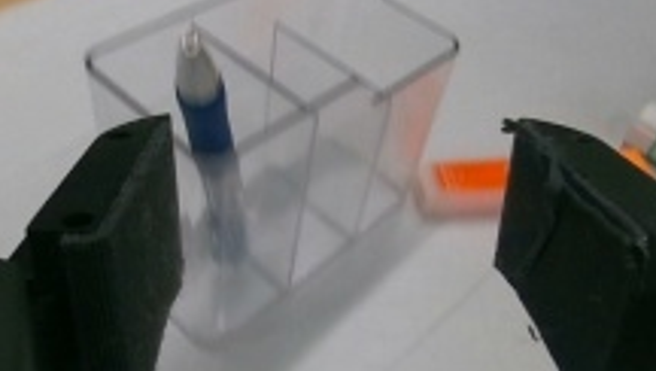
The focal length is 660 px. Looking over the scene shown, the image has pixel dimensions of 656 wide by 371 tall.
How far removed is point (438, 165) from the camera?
31.4 centimetres

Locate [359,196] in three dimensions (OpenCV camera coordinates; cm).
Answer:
(1.2, 0.5, 26.5)

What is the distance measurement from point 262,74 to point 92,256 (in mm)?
180

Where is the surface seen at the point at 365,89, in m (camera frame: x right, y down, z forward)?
(0.012, -0.030, 0.214)

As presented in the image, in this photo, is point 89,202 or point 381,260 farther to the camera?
point 381,260

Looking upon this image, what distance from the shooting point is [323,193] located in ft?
0.78

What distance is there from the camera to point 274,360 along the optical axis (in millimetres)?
247

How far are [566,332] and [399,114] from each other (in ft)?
0.52

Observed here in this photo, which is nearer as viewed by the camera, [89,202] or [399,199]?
[89,202]

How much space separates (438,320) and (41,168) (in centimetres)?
19.1

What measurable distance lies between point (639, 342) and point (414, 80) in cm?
16.5

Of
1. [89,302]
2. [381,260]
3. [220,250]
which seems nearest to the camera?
[89,302]

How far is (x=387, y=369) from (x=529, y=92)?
0.681 ft

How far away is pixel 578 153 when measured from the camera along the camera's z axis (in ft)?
0.33

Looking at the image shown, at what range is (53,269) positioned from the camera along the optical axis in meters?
0.08

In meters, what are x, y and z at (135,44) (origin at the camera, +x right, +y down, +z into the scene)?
(-0.061, -0.044, 0.209)

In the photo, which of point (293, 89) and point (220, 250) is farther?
point (293, 89)

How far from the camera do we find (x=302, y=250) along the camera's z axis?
0.26m

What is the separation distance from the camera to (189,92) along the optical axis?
0.514 ft

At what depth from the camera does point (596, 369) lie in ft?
0.29

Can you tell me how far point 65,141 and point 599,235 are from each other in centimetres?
27.7

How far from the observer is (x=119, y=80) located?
8.24 inches

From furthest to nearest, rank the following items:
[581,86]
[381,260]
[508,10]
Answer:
[508,10] → [581,86] → [381,260]
